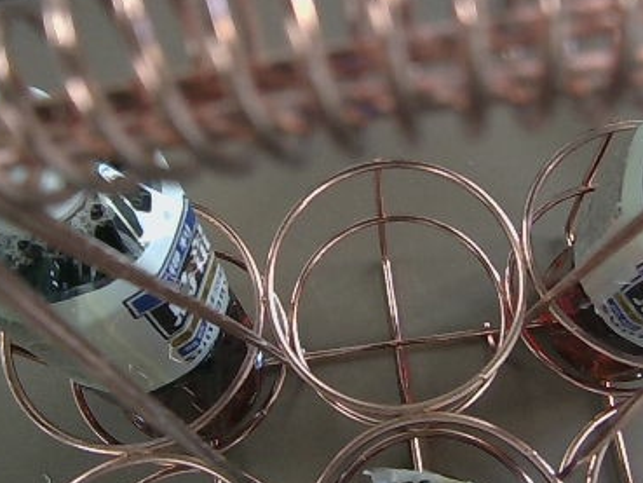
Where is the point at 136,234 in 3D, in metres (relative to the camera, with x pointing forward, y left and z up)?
(0.207, 0.046, 0.002)

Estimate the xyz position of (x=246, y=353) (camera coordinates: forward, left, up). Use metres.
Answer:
(0.301, 0.027, -0.041)

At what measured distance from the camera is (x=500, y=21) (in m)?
0.06

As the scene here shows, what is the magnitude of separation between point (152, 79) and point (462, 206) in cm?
33.8

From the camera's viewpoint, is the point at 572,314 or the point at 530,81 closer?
the point at 530,81

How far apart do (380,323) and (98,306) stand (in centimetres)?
19.6

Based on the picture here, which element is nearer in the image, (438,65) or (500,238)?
(438,65)

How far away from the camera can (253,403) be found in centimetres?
36.5

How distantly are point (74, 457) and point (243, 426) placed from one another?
3.06 inches

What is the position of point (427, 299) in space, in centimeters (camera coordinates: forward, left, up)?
(38.4, -5.1, -2.7)

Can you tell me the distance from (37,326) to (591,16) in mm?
74

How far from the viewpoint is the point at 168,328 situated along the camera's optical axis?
0.765 ft

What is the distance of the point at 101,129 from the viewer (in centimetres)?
7.1

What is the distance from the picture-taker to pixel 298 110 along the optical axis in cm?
6.8

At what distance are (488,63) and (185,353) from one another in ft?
0.68

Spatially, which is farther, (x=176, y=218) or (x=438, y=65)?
(x=176, y=218)

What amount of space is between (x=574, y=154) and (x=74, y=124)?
358mm

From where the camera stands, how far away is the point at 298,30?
70 mm

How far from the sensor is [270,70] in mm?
68

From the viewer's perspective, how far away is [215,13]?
0.07 m

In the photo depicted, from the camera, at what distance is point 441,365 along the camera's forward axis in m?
0.37

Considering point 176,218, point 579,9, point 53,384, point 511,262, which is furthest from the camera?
point 53,384

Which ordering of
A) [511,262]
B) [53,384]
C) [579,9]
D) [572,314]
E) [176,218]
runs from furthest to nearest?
[53,384], [511,262], [572,314], [176,218], [579,9]
